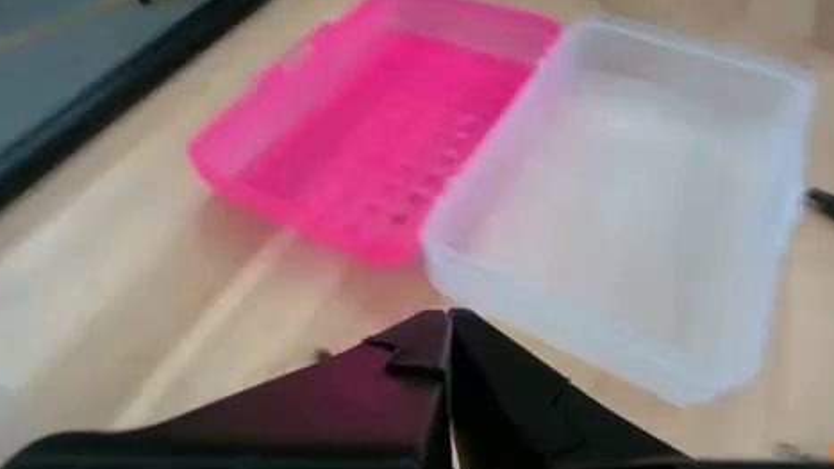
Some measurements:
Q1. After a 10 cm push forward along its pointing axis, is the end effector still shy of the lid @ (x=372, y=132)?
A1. yep

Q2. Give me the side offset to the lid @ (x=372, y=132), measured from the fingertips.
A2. left: 1.4 cm

